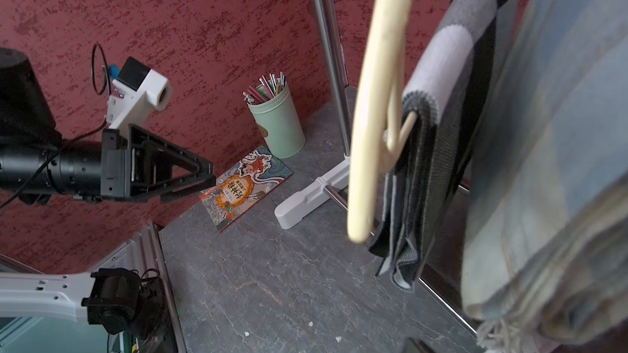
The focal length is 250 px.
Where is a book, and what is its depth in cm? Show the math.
Position in the image: (261, 172)
Edges: (208, 213), (276, 158)
Size in the image = √((276 - 208)² + (213 - 158)²) = 87 px
True size ≈ 23.0 cm
Depth = focal length · true size / size in the image = 250 · 23.0 / 87 = 66.1 cm
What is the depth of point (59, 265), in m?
0.686
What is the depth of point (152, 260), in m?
0.644
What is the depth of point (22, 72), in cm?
21.2
